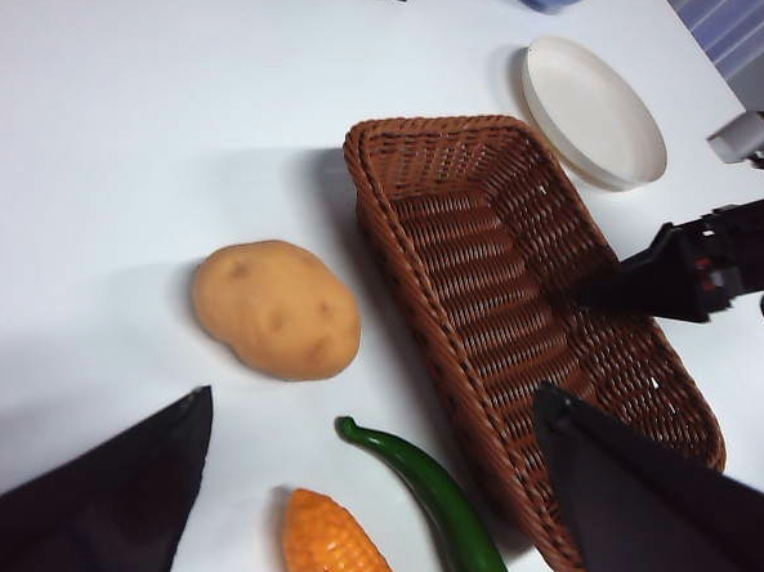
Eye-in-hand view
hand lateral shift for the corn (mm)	left: 19
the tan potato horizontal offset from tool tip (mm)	left: 53
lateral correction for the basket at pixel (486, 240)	right
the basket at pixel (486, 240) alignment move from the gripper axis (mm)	right: 86, then down: 54
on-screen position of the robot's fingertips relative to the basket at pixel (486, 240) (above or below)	below
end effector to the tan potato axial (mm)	157
